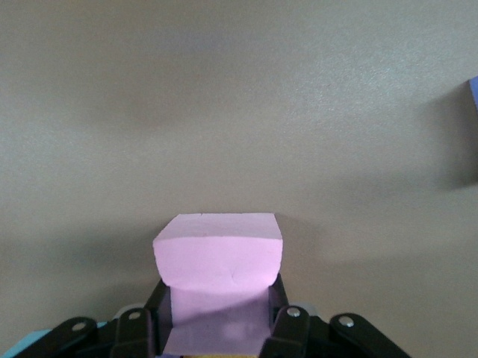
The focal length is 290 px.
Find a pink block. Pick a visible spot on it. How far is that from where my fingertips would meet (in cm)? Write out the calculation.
Where the fingertips would meet: at (221, 285), depth: about 16.4 cm
Pink block: at (218, 260), depth: about 13.3 cm
Forward = object depth - fingertip depth = 13.3 - 16.4 = -3.1 cm
Right of the fingertips: about 0.1 cm
Down from the fingertips: about -2.3 cm
Total distance = sqrt(forward^2 + right^2 + down^2) = sqrt((-3.1)^2 + 0.1^2 + (-2.3)^2) = 3.9 cm
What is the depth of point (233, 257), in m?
0.133
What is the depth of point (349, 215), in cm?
19.7
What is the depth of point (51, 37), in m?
0.201
